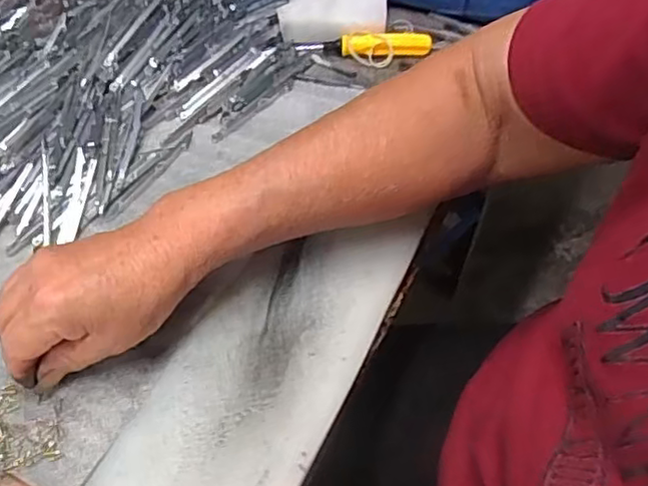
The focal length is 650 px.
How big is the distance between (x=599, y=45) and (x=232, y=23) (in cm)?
32.5

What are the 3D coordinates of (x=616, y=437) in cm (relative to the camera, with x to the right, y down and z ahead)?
(11.0, 7.5, 26.1)

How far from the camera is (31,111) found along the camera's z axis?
44.6cm

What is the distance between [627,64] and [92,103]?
1.120ft

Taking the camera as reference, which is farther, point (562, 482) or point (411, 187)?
point (411, 187)

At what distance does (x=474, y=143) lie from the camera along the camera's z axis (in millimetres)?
355

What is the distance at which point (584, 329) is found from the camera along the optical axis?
291 mm

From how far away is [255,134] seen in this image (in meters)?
0.479

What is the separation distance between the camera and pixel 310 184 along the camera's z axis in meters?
0.342

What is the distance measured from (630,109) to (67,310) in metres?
0.255

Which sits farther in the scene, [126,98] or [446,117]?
[126,98]

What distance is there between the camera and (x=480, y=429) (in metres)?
0.395

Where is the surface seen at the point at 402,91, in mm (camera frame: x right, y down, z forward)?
(37, -76, 352)

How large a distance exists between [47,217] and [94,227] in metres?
0.031

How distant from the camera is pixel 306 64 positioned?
0.529m

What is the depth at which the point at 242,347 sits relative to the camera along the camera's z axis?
353 mm

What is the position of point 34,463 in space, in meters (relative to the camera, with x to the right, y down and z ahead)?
(-0.149, 0.113, 0.306)

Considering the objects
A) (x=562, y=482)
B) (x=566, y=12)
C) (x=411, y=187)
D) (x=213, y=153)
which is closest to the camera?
(x=562, y=482)

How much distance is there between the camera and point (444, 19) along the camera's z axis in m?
0.566

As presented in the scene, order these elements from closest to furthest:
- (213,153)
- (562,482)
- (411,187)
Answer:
1. (562,482)
2. (411,187)
3. (213,153)

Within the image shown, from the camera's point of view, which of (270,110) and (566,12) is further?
(270,110)

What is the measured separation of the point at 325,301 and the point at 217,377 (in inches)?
3.05
